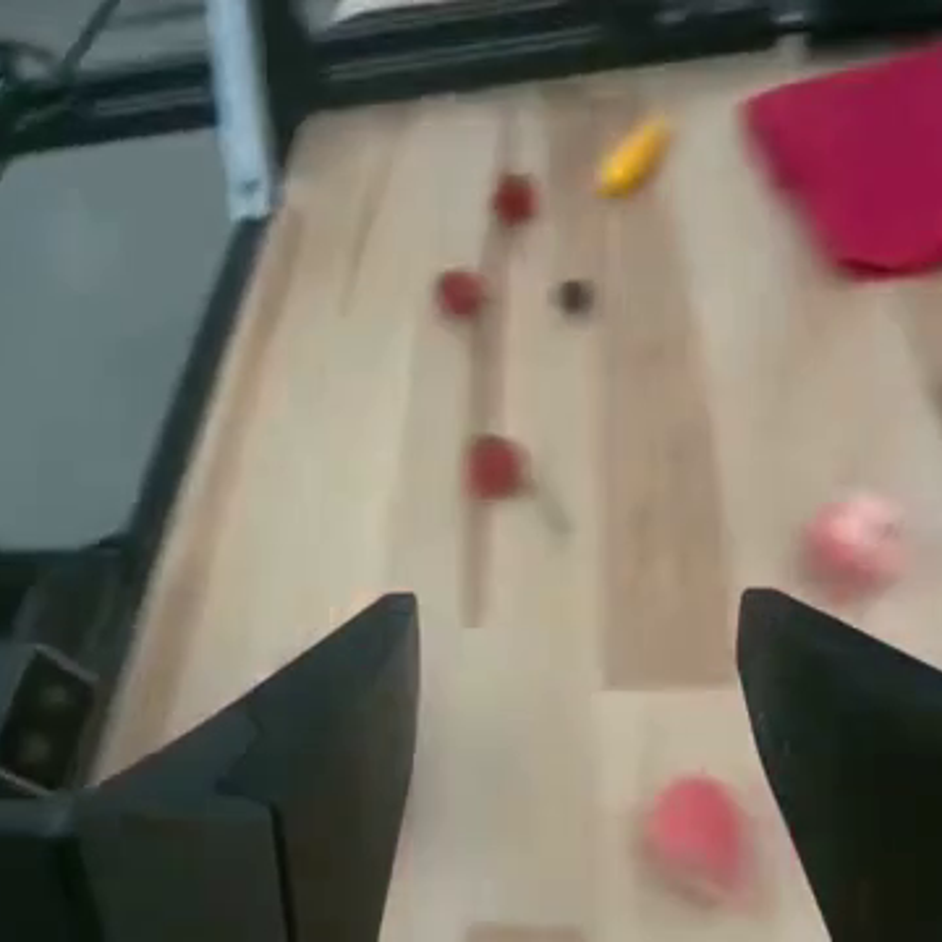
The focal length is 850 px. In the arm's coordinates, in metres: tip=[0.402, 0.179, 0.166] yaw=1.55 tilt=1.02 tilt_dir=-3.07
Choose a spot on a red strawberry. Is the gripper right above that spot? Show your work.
Red strawberry: pixel (694, 833)
Going straight down, the gripper lands at: (629, 905)
Gap right in the picture ≈ 0.021 m
Gap up in the picture ≈ 0.013 m
Picture right, in the arm's axes = (cos(yaw), sin(yaw)) = (cos(1.55), sin(1.55)) = (0.021, 1.000)
Picture up, in the arm's axes = (-sin(yaw), cos(yaw)) = (-1.000, 0.021)
Move = gap right × picture right + gap up × picture up = 0.021 × (0.021, 1.000) + 0.013 × (-1.000, 0.021) = (-0.013, 0.021) m
Goal = tip + move = (0.402, 0.179) + (-0.013, 0.021) = (0.389, 0.200) m
Length of the move = √((-0.013)² + 0.021²) = 0.025 m
Lined up (within 0.02 m)? 0.025 ≥ 0.02, so no
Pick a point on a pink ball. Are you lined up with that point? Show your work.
Pink ball: pixel (854, 542)
Going straight down, the gripper lands at: (629, 905)
Gap right in the picture ≈ 0.086 m
Gap up in the picture ≈ 0.105 m
Picture right, in the arm's axes = (cos(yaw), sin(yaw)) = (cos(1.55), sin(1.55)) = (0.021, 1.000)
Picture up, in the arm's axes = (-sin(yaw), cos(yaw)) = (-1.000, 0.021)
Move = gap right × picture right + gap up × picture up = 0.086 × (0.021, 1.000) + 0.105 × (-1.000, 0.021) = (-0.103, 0.088) m
Goal = tip + move = (0.402, 0.179) + (-0.103, 0.088) = (0.299, 0.267) m
Length of the move = √((-0.103)² + 0.088²) = 0.135 m
Lined up (within 0.02 m)? 0.135 ≥ 0.02, so no
